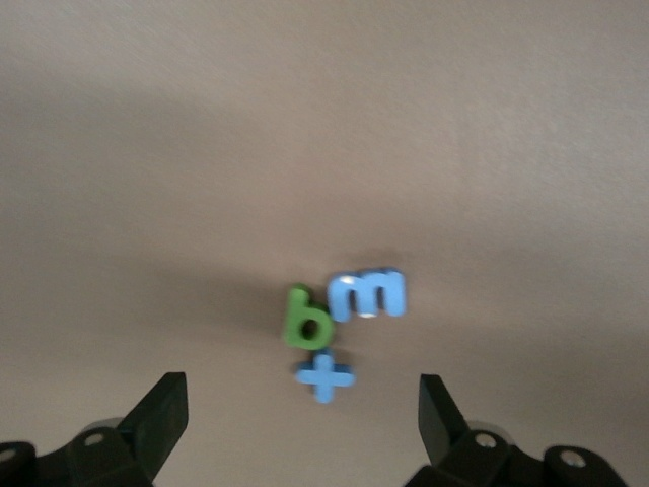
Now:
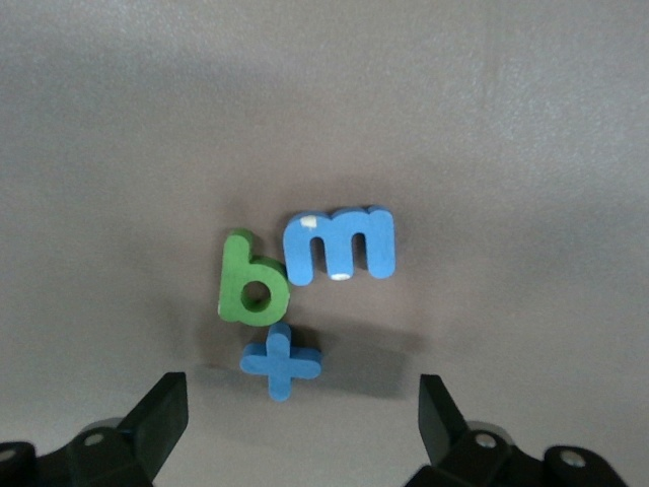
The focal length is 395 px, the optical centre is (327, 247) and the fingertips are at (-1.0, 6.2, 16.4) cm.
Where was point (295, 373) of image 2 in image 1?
[335, 383]
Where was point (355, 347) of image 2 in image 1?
[380, 364]
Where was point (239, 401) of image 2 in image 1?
[293, 402]
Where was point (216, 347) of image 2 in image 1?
[281, 364]
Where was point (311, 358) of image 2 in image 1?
[348, 372]
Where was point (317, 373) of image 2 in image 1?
[352, 383]
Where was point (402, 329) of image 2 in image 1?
[411, 351]
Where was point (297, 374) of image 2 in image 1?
[337, 383]
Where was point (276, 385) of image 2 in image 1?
[321, 391]
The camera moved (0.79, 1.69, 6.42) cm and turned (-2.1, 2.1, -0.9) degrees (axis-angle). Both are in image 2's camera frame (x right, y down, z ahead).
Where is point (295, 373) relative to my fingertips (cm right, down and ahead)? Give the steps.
Match in image 1: (335, 383)
Lens distortion: small
With the camera's turn undone = (335, 383) rotated by (2.1, -2.1, 0.9) degrees = (319, 367)
Disparity in x = 319 - 295 = 24 px
Pixels from centre = 319 - 327 = -8 px
Depth = (focal length * move right - pixels from centre * move ahead) / disparity = (395 * 0.79 - (-8) * 6.42) / 24 = (312.05 - (-51.36)) / 24 = 363.41 / 24 = 15.1 cm
Right of the camera = (x - centre x) * depth / focal length = (295 - 327) * 15.1 / 395 = -1.2 cm
Down from the camera = (y - centre y) * depth / focal length = (373 - 247) * 15.1 / 395 = 4.8 cm
From the fingertips = (right, down, depth) - fingertips = (-1.2, 4.8, 15.1) - (-1.0, 6.2, 16.4) = (-0.2, -1.4, -1.3) cm
Between the fingers? maybe
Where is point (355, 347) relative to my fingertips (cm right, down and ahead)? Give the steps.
Match in image 1: (380, 364)
Lens distortion: small
With the camera's turn undone = (380, 364) rotated by (2.1, -2.1, 0.9) degrees = (363, 349)
Disparity in x = 363 - 355 = 8 px, too small to triangulate
Estimated depth ≈ 15.0 cm
Right of the camera = (x - centre x) * depth / focal length = (355 - 327) * 15.0 / 395 = 1.1 cm
Down from the camera = (y - centre y) * depth / focal length = (347 - 247) * 15.0 / 395 = 3.8 cm
From the fingertips = (right, down, depth) - fingertips = (1.1, 3.8, 15.0) - (-1.0, 6.2, 16.4) = (2.1, -2.4, -1.4) cm
Between the fingers? no
